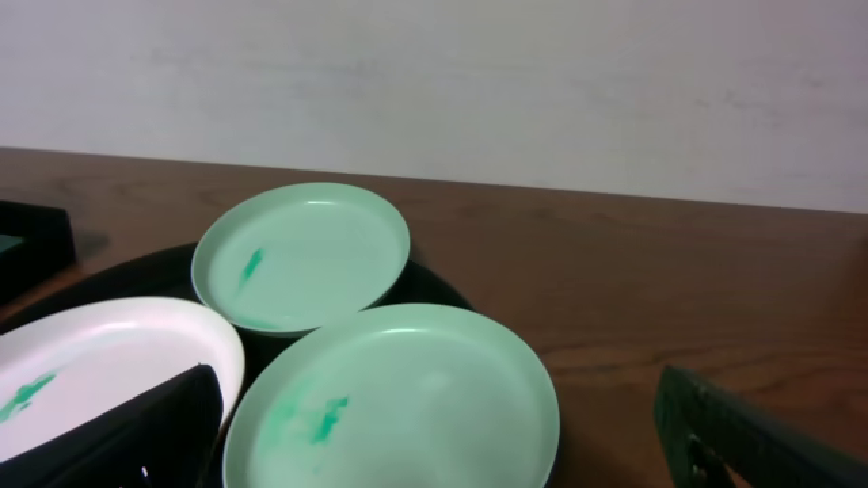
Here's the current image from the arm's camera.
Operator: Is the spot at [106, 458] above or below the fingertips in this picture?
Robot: below
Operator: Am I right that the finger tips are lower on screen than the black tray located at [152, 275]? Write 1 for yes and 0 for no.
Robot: 1
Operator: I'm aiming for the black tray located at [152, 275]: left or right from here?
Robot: left
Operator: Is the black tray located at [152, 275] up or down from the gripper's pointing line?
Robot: down
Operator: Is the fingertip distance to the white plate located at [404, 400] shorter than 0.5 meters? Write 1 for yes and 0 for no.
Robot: 1
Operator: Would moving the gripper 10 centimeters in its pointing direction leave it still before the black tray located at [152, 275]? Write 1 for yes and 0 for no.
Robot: 1
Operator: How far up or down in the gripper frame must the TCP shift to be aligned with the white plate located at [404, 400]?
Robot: 0.137 meters down
